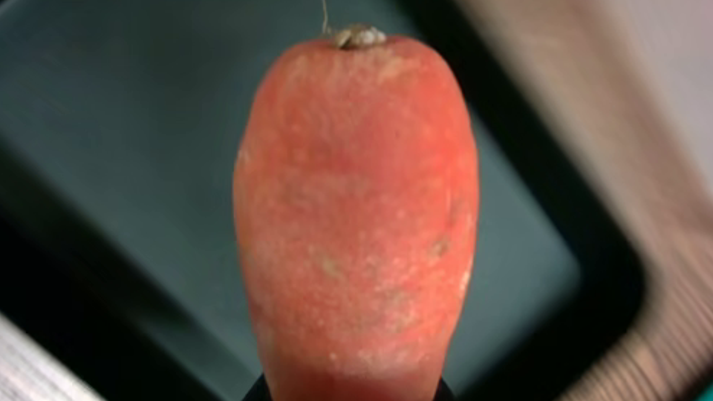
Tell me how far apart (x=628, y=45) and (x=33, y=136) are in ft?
0.841

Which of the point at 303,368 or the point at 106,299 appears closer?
the point at 303,368

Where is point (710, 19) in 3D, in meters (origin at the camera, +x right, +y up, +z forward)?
(0.169, 0.086, 0.228)

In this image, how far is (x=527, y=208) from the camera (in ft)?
0.727

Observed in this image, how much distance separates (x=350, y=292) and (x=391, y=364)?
13mm

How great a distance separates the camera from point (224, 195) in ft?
0.621

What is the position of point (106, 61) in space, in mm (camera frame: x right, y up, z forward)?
(-94, 52, 176)

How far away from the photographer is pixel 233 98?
7.31 inches

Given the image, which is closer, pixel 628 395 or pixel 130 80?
pixel 130 80

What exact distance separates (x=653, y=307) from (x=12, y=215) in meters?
0.301

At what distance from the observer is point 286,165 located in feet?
0.210

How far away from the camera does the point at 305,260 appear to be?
64 mm

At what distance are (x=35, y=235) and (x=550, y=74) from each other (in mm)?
227

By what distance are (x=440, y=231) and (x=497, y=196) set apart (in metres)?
0.162

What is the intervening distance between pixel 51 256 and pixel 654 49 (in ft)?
0.917

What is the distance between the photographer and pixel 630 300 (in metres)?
0.241

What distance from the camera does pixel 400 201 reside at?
0.062 m

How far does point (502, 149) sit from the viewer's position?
0.215 meters

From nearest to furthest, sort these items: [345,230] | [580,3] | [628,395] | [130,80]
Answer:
[345,230] < [130,80] < [580,3] < [628,395]

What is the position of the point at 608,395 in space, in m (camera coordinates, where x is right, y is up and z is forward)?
(0.136, -0.105, 0.247)

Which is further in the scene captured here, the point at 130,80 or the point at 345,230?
the point at 130,80

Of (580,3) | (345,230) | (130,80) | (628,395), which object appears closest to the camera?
(345,230)

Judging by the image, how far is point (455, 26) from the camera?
0.203 m
